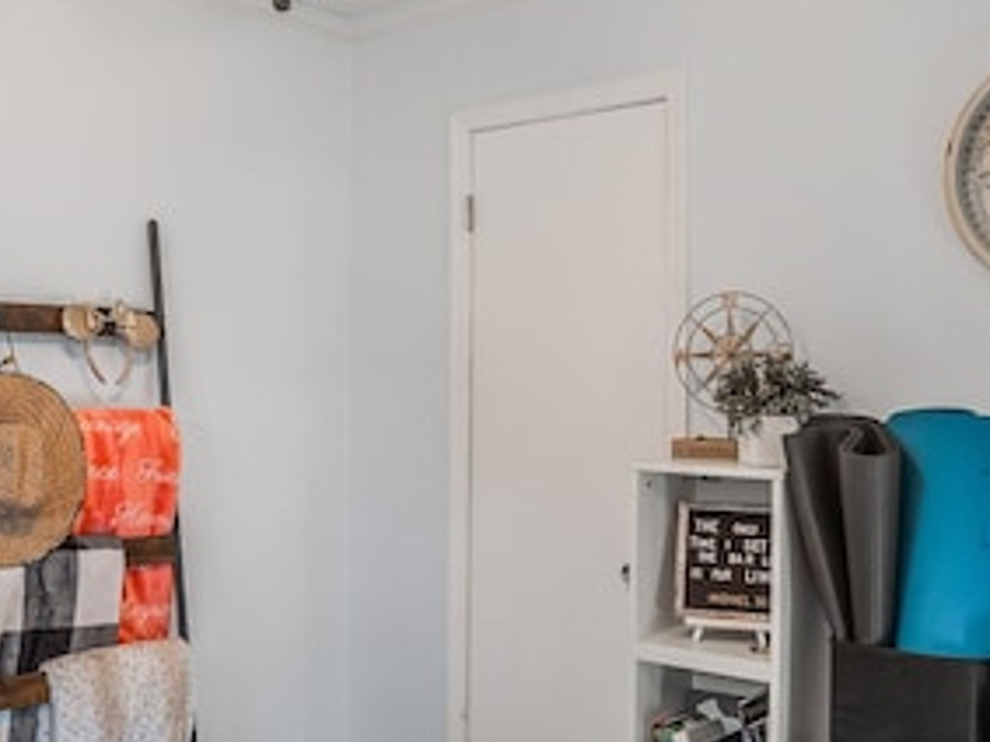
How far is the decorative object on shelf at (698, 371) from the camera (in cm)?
297.3
